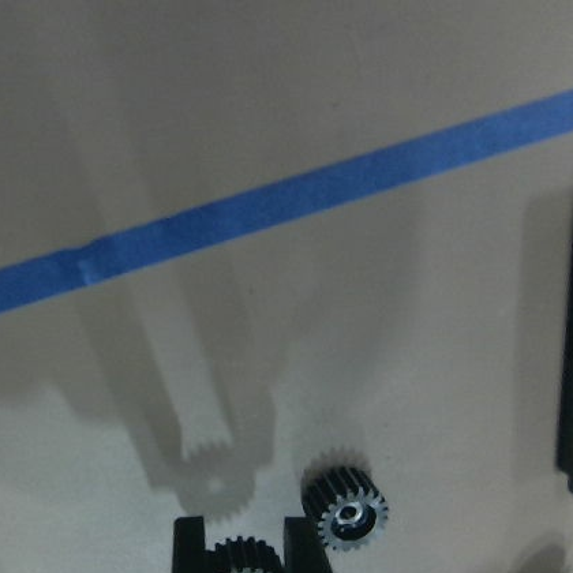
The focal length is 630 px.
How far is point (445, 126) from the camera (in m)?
0.15
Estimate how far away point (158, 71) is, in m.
0.13
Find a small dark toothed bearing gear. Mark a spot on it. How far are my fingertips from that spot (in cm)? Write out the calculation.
Where the fingertips would meet: pixel (243, 556), depth ~ 16.0 cm
Small dark toothed bearing gear: pixel (344, 501), depth ~ 17.0 cm
Forward = object depth - fingertip depth = 17.0 - 16.0 = 1.0 cm
Right of the fingertips ~ 2.8 cm
Down from the fingertips ~ -1.1 cm
Distance = sqrt(forward**2 + right**2 + down**2) = sqrt(1.0**2 + 2.8**2 + (-1.1)**2) = 3.2 cm
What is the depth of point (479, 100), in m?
0.15
